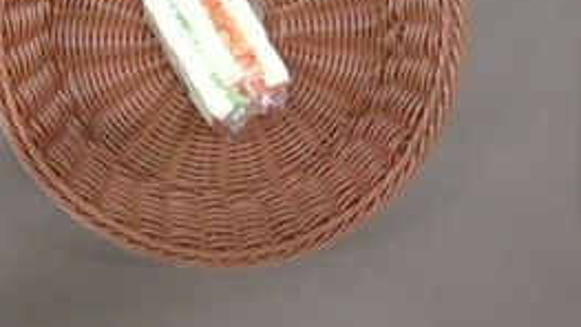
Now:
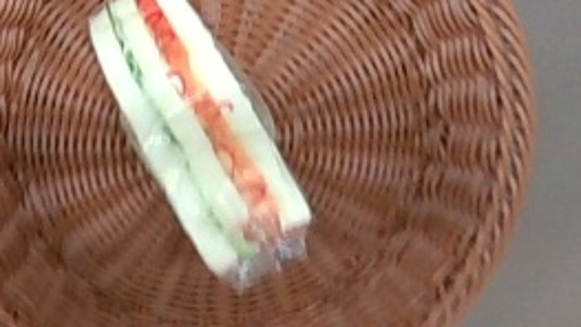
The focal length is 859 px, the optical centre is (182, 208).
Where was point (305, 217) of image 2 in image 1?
[286, 80]
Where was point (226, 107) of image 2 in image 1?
out of view
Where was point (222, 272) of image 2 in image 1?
[221, 118]
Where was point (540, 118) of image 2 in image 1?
[479, 22]
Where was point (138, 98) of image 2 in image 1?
out of view
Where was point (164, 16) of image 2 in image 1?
out of view
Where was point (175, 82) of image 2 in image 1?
out of view
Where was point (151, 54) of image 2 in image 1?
out of view
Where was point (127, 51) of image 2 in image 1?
out of view
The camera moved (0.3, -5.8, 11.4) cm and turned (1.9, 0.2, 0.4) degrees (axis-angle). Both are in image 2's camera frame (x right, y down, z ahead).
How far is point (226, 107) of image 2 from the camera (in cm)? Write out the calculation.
Match in image 1: out of view, so can't triangulate
Depth by eye ≈ 35.9 cm
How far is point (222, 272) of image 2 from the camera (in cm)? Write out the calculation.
Match in image 1: (221, 118)
Lens distortion: small
Corrected for the turn = (221, 118) rotated by (-1.9, -0.2, -0.4) degrees = (217, 146)
Parallax in y = 146 - 272 = -126 px
Pixels from centre = 146 - 208 = -62 px
Depth = (focal length · move down - pixels from centre · move ahead) / parallax = (859 · (-5.8) - (-62) · 11.4) / (-126) = (-4982.2 - (-706.8)) / (-126) = -4275.4 / (-126) = 33.9 cm
